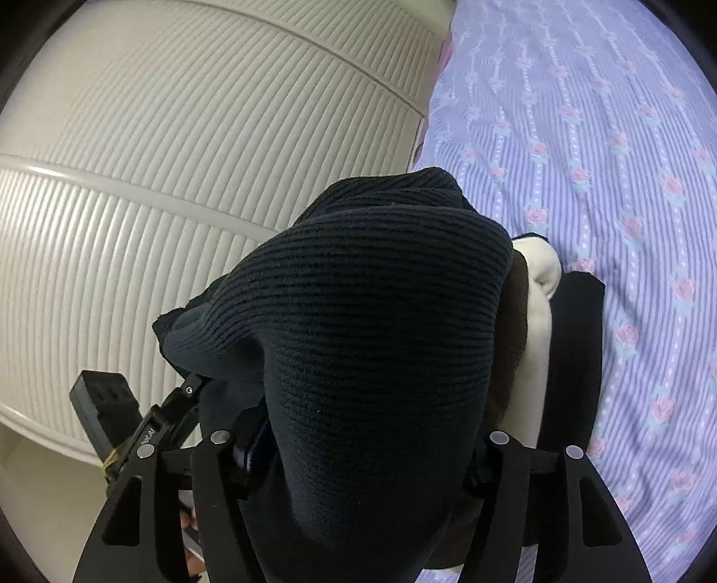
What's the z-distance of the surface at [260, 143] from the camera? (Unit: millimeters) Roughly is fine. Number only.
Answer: 766
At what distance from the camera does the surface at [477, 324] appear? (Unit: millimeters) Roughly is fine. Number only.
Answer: 60
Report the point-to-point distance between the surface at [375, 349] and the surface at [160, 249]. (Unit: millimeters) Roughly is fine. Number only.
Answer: 869
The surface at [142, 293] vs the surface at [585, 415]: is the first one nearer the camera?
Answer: No
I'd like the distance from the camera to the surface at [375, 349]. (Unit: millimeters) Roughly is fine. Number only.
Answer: 55
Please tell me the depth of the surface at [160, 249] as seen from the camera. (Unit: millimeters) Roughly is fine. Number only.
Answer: 646
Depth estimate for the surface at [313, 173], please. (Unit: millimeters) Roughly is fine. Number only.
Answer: 902
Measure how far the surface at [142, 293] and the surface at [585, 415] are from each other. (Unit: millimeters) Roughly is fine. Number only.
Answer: 964
